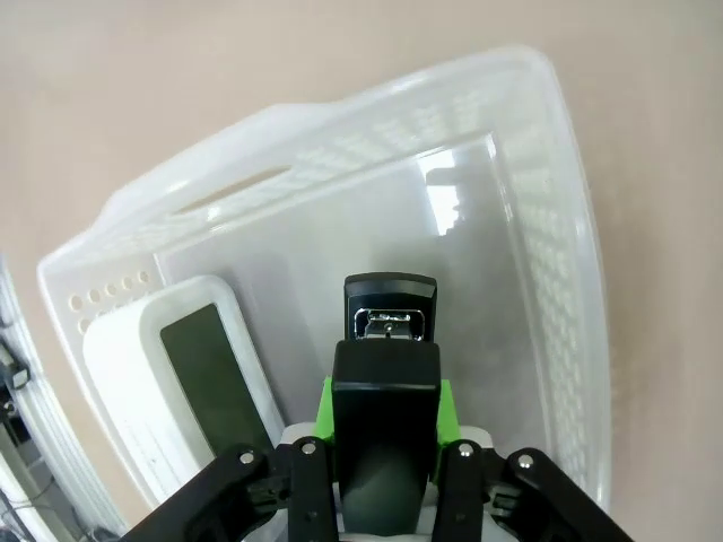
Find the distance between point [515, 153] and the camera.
Maybe 157 mm.

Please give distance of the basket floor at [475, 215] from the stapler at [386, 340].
Estimated: 90 mm.

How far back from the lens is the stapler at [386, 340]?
Roughly 110 mm from the viewpoint.

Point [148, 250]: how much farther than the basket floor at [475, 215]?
That's about 36 mm.

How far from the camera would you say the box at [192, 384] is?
164 mm or so.

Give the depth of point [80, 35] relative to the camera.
Estimated at 204 mm.

